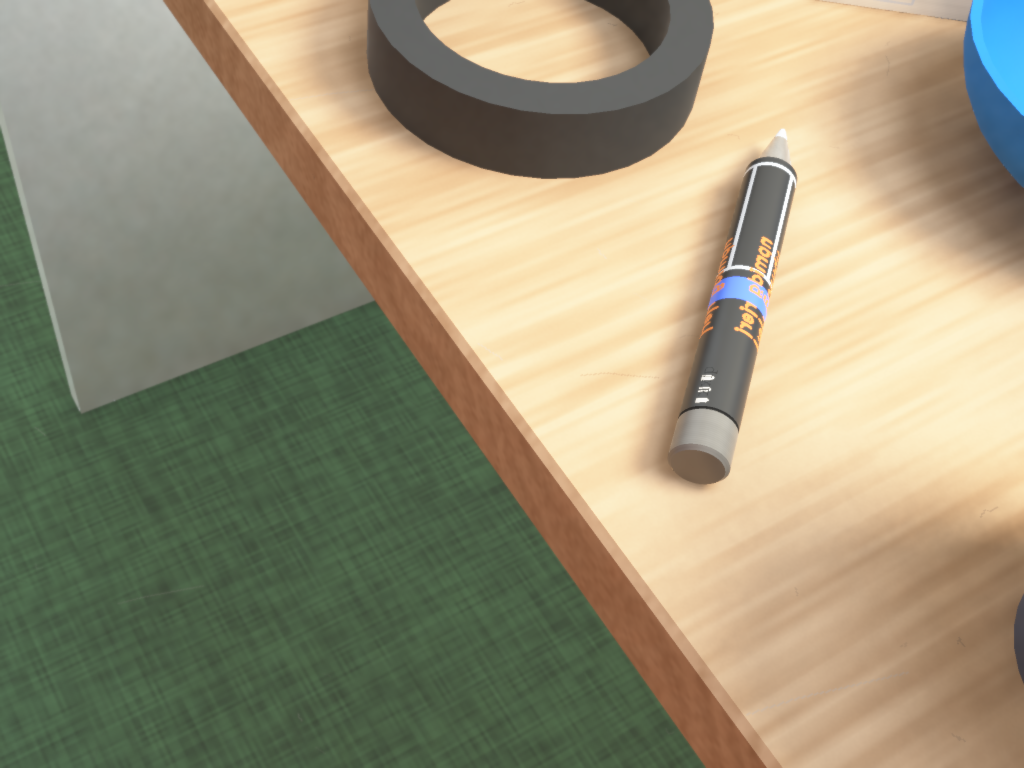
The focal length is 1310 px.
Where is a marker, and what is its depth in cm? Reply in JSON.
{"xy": [734, 320], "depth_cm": 32.7}
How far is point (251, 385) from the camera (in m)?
1.069
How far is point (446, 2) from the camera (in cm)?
41.6
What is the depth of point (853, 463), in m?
0.322
